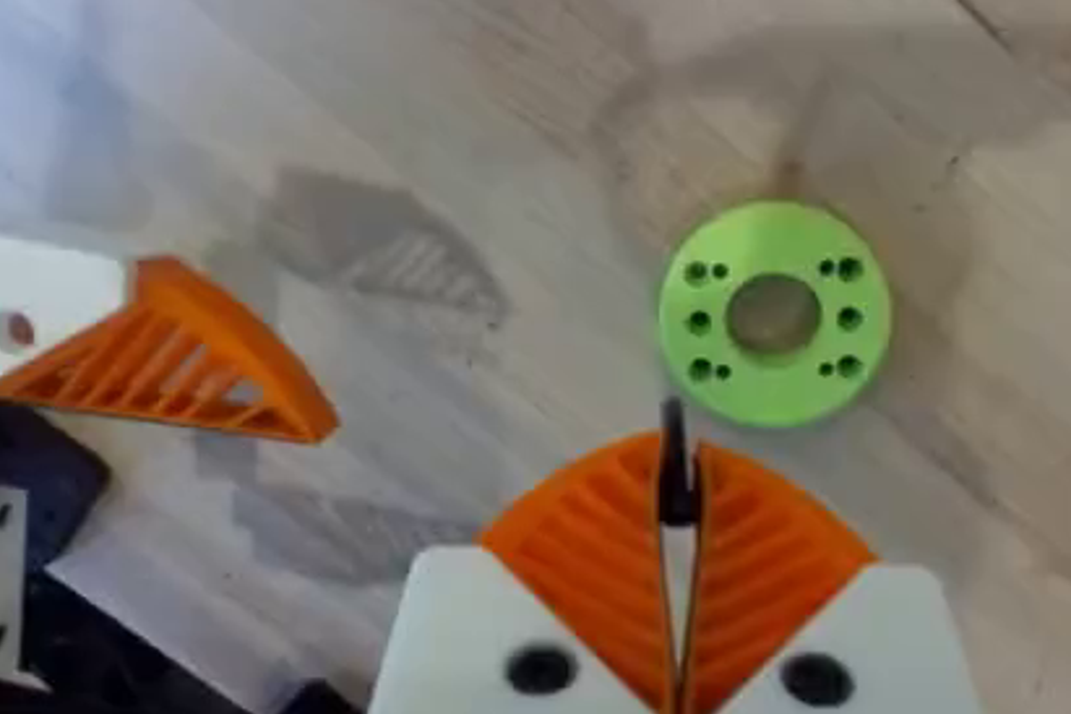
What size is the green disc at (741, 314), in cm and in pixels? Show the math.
Actual size ≈ 8.8 cm
Edges: (660, 314), (889, 314)
Size in the image = 889 − 660 = 229 px
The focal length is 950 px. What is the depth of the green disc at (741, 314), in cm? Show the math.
Depth = focal length × actual size ÷ size in the image = 950 × 8.8 ÷ 229 = 36.5 cm
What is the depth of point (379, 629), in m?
0.46
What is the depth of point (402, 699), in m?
0.13
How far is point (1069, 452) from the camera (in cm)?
39.6
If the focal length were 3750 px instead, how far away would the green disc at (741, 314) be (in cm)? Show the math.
Depth = focal length × actual size ÷ size in the image = 3750 × 8.8 ÷ 229 = 144.1 cm
